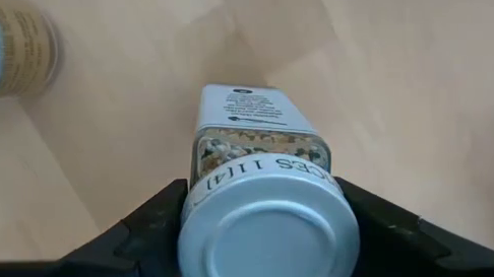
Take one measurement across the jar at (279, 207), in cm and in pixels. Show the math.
Physical size ≈ 4.0 cm
Edge pixels: (187, 196), (353, 217)
Size in pixels = √((353 - 187)² + (217 - 196)²) = 167 px
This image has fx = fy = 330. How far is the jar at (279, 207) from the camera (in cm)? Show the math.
Depth = focal length · physical size / size in pixels = 330 · 4.0 / 167 = 7.9 cm
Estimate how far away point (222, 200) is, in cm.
7.6
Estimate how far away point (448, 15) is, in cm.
18.2
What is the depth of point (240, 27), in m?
0.190
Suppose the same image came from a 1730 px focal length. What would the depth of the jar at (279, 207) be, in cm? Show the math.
Depth = focal length · physical size / size in pixels = 1730 · 4.0 / 167 = 41.4 cm
